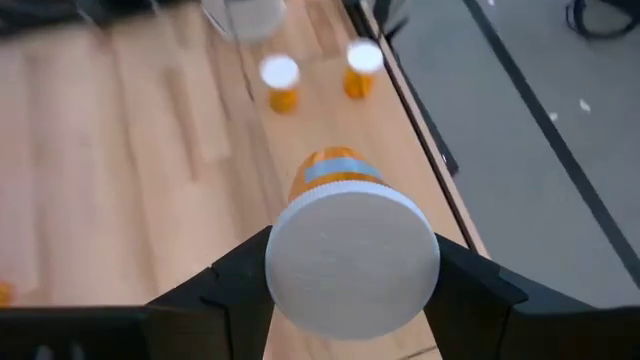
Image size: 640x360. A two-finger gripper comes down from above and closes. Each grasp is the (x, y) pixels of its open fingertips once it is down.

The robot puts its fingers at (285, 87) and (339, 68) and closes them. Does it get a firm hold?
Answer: No

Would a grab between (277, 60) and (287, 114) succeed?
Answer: Yes

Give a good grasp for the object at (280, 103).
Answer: [[256, 89], [306, 84]]

